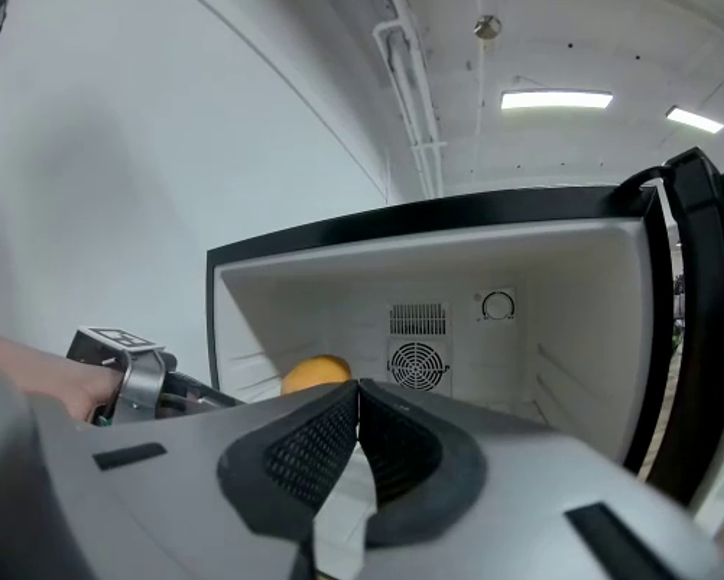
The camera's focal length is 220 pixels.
The distance between the lens and the round fan grille at (416, 366) is 31.4 centimetres.
From the viewpoint of this photo, the dial at (496, 307) is 27.3 centimetres away.
The direct distance between the round fan grille at (416, 366) and the surface at (213, 112) works out to 78.3 centimetres.
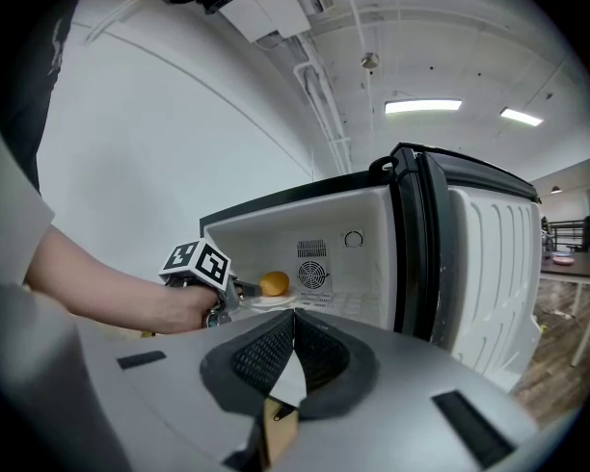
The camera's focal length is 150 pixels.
The distance between the lens and the surface at (347, 323) is 8.5 centimetres.
From the viewpoint of this photo, the fruit at (274, 283) is 33.8 centimetres away.
The direct distance between the fruit at (274, 283) and the surface at (281, 196) works out to 22.1 centimetres.
